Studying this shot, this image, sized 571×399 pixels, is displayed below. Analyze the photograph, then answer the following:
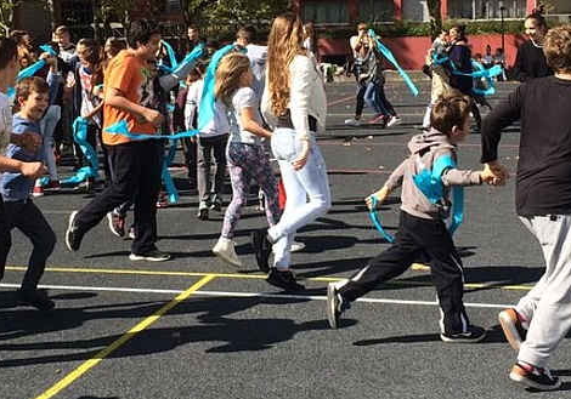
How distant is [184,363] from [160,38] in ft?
12.2

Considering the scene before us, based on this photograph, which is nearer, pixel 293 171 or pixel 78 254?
pixel 293 171

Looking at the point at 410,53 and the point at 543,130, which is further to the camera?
the point at 410,53

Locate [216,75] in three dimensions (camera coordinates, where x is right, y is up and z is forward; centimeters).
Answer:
(-55, 100, 856)

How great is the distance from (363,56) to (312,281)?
44.1 ft

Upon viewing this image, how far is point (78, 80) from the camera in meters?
14.2

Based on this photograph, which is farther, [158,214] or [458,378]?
[158,214]

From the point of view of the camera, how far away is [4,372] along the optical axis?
5.95 m

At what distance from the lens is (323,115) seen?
25.8 ft

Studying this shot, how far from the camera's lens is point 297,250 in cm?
948

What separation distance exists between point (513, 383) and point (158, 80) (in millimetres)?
5163

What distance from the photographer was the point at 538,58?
12309 millimetres

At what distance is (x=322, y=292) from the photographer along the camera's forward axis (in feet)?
25.6

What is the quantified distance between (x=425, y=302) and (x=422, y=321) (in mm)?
531

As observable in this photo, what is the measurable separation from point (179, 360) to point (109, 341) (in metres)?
0.65

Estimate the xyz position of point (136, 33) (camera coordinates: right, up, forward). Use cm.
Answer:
(-122, 137, 870)

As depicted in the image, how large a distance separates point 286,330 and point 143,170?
2.70 m

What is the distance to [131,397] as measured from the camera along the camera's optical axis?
5.47 m

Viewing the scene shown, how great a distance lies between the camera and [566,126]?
5.40m

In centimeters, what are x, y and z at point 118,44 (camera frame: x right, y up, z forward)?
(-200, 186, 1270)

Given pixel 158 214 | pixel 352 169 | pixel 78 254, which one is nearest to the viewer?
pixel 78 254

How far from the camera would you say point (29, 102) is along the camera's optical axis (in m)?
7.41

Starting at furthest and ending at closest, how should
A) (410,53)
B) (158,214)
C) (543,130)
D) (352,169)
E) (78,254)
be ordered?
(410,53)
(352,169)
(158,214)
(78,254)
(543,130)
